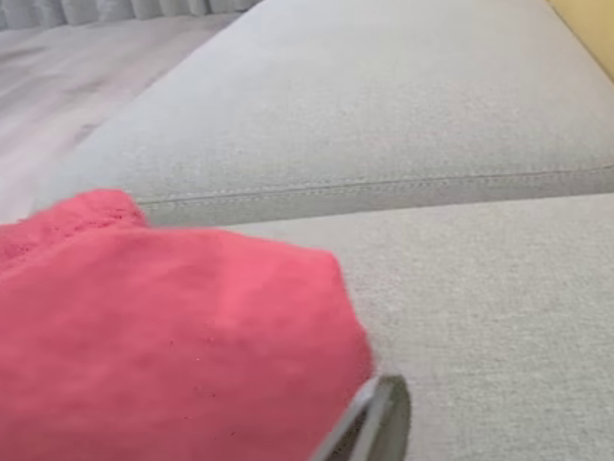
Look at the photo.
Depth reading at point (86,85)?
a) 267.5 centimeters b) 499.6 centimeters
-> a) 267.5 centimeters
I wonder if point (184,315) is further away from the camera than point (328,9).
a) No b) Yes
-> a) No
Work out whether point (6,70) or point (123,182) is the more distant one.
a) point (123,182) b) point (6,70)
-> b) point (6,70)
Estimate the distance from the camera to point (163,166).
a) 261.9 centimeters b) 33.7 centimeters c) 132.2 centimeters d) 66.7 centimeters
-> d) 66.7 centimeters
Along the viewing direction, how far away is point (594,379)?
a) 24.6 centimeters b) 39.6 centimeters
-> a) 24.6 centimeters
Point (184,315) to point (123,182), how far?
a) 28.8 centimeters b) 48.1 centimeters c) 17.2 centimeters
-> b) 48.1 centimeters
how far apart point (163,166) and point (594,379)
a) 75.8 centimeters b) 48.2 centimeters
-> b) 48.2 centimeters
